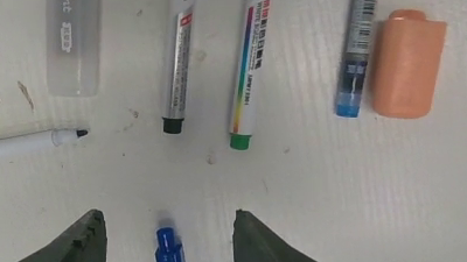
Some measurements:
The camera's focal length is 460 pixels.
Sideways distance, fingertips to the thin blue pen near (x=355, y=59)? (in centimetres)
Probably 7.9 cm right.

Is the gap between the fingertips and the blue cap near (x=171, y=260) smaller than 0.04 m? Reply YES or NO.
NO

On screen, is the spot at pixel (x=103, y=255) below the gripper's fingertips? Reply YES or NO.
YES.

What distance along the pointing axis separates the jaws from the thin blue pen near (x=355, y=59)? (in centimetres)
About 7.9 cm, forward only.

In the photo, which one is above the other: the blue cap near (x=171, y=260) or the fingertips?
In the photo, the fingertips are above the blue cap near (x=171, y=260).

